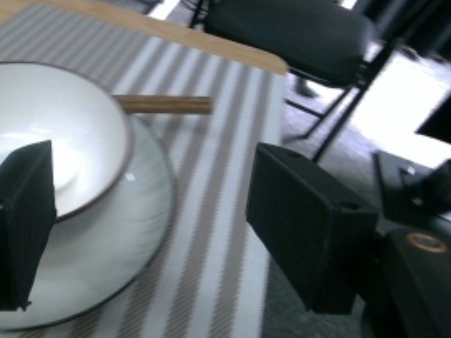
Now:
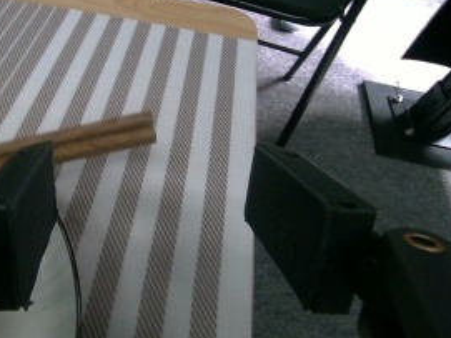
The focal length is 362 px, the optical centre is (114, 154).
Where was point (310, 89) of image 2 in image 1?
[325, 143]
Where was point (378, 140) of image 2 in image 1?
[387, 205]
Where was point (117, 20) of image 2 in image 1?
[186, 48]
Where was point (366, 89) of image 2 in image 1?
[380, 158]
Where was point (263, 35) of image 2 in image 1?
[288, 96]
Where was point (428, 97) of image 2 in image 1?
[438, 173]
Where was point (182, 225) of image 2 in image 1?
[227, 175]
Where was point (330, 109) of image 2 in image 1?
[343, 170]
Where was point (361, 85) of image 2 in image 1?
[375, 154]
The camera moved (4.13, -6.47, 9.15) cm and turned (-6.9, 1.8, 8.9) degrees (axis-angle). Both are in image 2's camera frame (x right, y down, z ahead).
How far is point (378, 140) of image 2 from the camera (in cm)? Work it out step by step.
Same point in image 1: (387, 205)
Lens distortion: small
Without the rotation = (387, 205) rotated by (6.9, -1.8, -8.9) degrees = (370, 120)
Parallax in y = 120 - 140 = -20 px
Pixels from centre = 120 - 154 = -34 px
Depth = (focal length * move down - pixels from centre * move ahead) / parallax = (362 * (-6.47) - (-34) * 9.15) / (-20) = (-2342.14 - (-311.1)) / (-20) = -2031.04 / (-20) = 101.6 cm
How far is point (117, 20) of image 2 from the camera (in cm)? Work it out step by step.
Same point in image 1: (186, 48)
Lens distortion: small
Without the rotation = (186, 48) rotated by (6.9, -1.8, -8.9) degrees = (156, -10)
Parallax in x = 156 - 117 = 39 px
Pixels from centre = 156 - 114 = 42 px
Depth = (focal length * move right - pixels from centre * move ahead) / parallax = (362 * 4.13 - 42 * 9.15) / 39 = (1495.06 - 384.3) / 39 = 1110.76 / 39 = 28.5 cm
